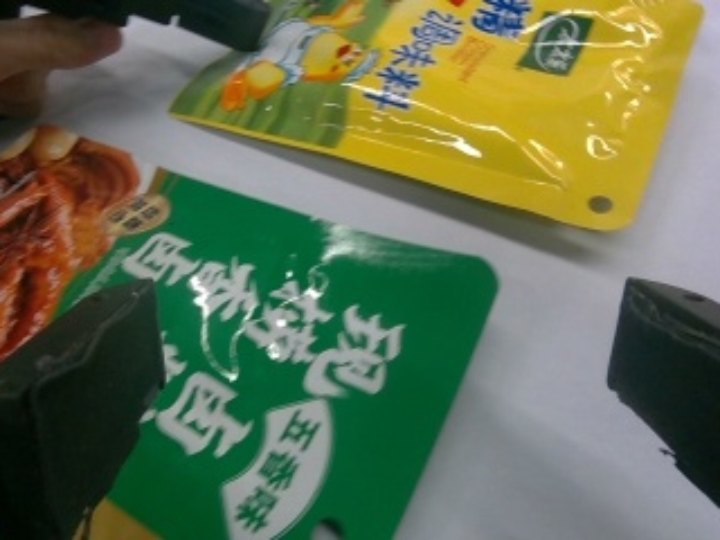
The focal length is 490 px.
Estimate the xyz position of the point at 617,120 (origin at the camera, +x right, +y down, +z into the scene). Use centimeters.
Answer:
(9.0, -5.2, 17.3)

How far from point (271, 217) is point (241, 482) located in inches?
3.50

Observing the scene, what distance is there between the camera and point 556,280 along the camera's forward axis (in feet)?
0.511

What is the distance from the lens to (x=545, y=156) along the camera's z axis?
167mm

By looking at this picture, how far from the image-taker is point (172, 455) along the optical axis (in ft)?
0.433

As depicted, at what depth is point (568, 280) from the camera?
0.155m

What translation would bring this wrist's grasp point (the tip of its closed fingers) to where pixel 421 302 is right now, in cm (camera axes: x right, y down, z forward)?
(1.3, 0.3, 2.9)

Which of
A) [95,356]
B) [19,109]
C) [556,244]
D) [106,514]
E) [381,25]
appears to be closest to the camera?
[95,356]

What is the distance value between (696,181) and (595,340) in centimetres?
7.3

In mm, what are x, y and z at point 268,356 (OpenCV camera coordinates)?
(-27, 26, 145)

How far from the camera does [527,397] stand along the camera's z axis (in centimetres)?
13.8

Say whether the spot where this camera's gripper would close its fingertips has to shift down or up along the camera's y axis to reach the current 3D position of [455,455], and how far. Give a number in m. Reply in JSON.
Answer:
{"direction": "down", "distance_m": 0.043}

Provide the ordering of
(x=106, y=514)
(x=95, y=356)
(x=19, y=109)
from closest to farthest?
(x=95, y=356) → (x=106, y=514) → (x=19, y=109)

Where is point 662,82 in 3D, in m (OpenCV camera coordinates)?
(0.111, -0.069, 0.181)

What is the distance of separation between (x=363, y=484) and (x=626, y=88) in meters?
0.165

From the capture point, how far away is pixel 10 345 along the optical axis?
6.10 inches

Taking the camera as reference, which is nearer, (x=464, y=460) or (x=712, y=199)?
(x=464, y=460)

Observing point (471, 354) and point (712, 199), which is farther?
point (712, 199)

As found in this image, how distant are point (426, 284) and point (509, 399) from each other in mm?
39

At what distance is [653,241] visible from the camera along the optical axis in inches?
6.24

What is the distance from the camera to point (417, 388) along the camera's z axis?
5.07 inches

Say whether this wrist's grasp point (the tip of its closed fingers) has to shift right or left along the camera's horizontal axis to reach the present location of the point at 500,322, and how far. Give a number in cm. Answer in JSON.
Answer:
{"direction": "right", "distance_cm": 3.8}

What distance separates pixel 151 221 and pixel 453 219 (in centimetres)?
11.1

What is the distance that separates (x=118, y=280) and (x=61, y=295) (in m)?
0.020

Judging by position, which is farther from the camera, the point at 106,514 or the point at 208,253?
the point at 208,253

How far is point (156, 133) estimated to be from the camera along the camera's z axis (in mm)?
225

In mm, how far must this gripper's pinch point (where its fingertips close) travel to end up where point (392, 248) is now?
45
